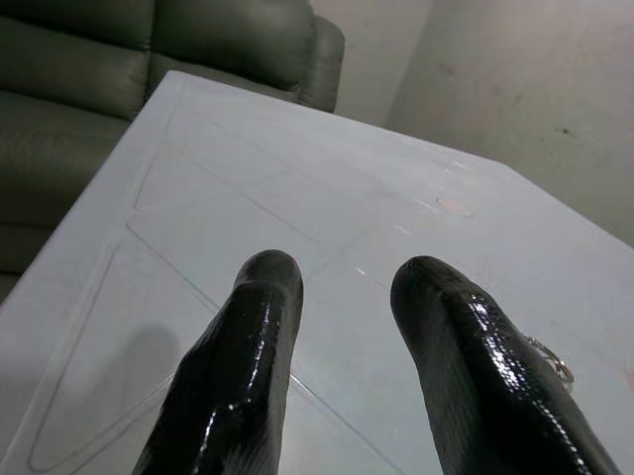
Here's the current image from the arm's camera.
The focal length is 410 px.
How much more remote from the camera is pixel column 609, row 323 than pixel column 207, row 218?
around 7.4 cm
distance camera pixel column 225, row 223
around 29.9 cm
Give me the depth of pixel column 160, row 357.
around 17.7 cm
